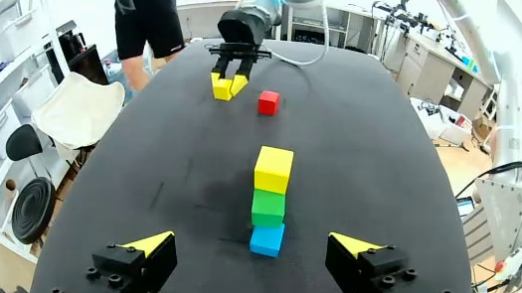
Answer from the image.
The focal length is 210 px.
Input: Cutting a taut straight cable from the camera to each object, which object, the red cube located at (270, 99) or the green cube located at (267, 205), gets the shorter cable?
Output: the green cube
Input: A horizontal line sweeps down the photo from the top edge. Which of the red cube located at (270, 99) or the yellow cube located at (272, 170) does it touch first?
Output: the red cube
Input: If you index the photo as a matrix with rows counted from the top, does the green cube located at (267, 205) sit in a later row than the red cube located at (270, 99)?
Output: yes
Input: Which statement about distance from the camera is true: the red cube located at (270, 99) is nearer or the yellow cube located at (272, 170) is nearer?
Output: the yellow cube is nearer
